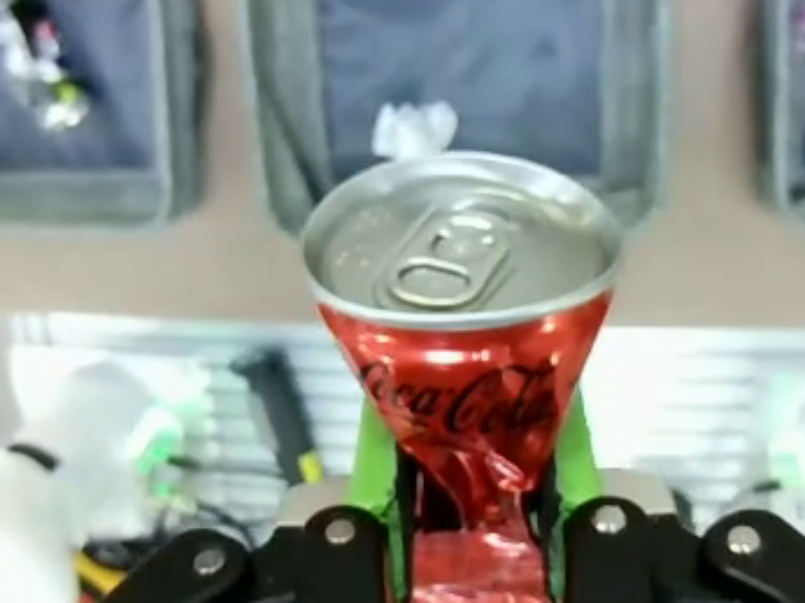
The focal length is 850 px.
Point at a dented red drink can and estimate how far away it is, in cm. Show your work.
Position in the image: (464, 268)
Opposite edges: (308, 271), (577, 375)
Apparent size = sqrt((577 - 308)^2 + (375 - 271)^2) = 288 px
Actual size ≈ 4.0 cm
Depth = focal length * actual size / apparent size = 850 * 4.0 / 288 = 11.8 cm
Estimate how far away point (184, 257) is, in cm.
70.8
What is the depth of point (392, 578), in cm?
10.4
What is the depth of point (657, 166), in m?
0.573
